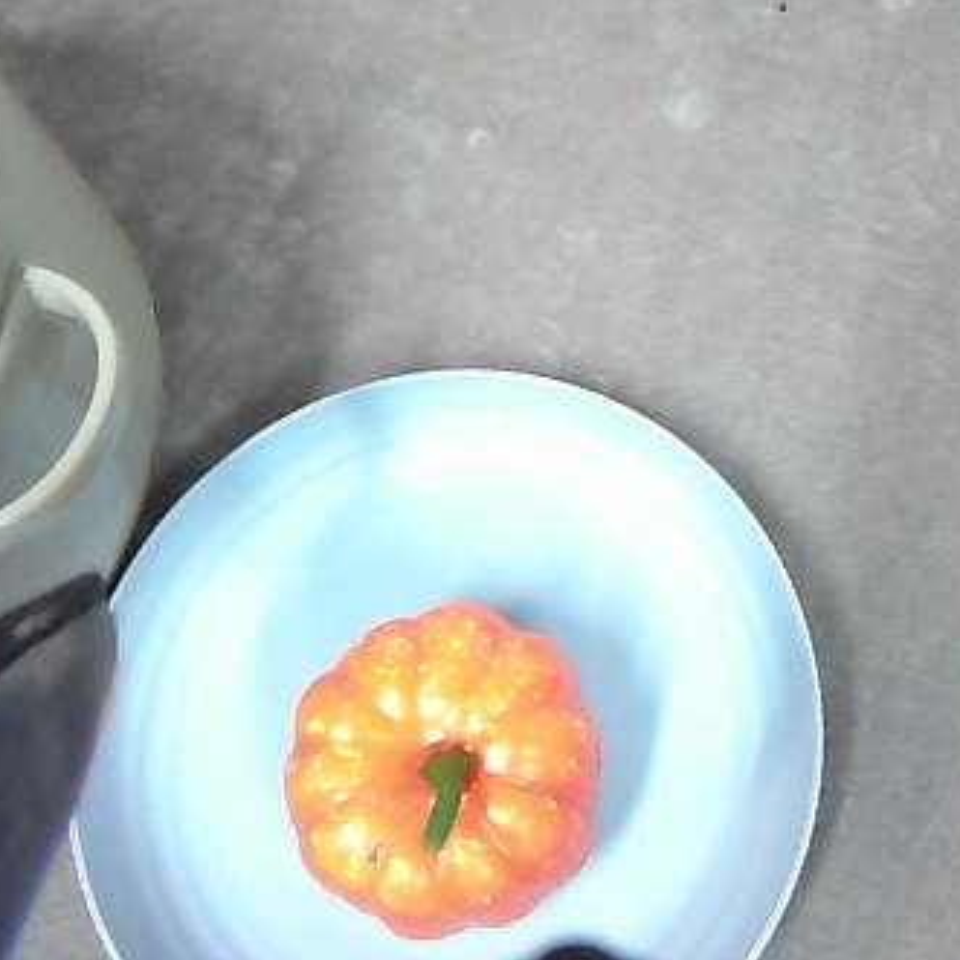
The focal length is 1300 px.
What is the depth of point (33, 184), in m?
0.32
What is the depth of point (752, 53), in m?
0.47
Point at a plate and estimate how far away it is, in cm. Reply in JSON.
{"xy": [413, 491], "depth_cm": 39.6}
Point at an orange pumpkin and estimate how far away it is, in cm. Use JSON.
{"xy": [448, 743], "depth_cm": 30.9}
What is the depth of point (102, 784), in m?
0.35
